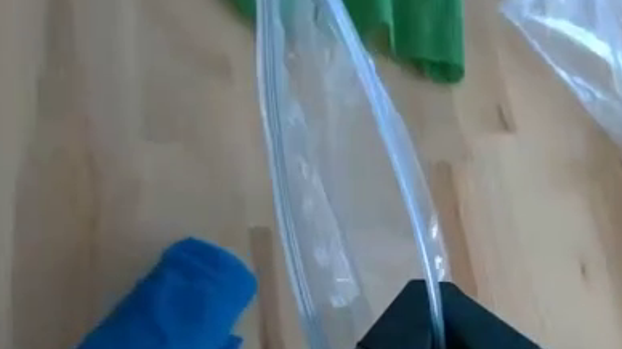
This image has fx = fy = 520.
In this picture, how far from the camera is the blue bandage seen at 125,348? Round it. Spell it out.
eighteen centimetres
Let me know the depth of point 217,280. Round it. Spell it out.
twenty centimetres
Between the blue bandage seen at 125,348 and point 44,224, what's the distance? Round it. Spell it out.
seven centimetres
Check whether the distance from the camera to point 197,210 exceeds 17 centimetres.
yep
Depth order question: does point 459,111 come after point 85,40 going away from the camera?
yep
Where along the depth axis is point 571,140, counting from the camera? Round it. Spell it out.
thirty-two centimetres
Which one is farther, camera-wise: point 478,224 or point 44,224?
point 478,224
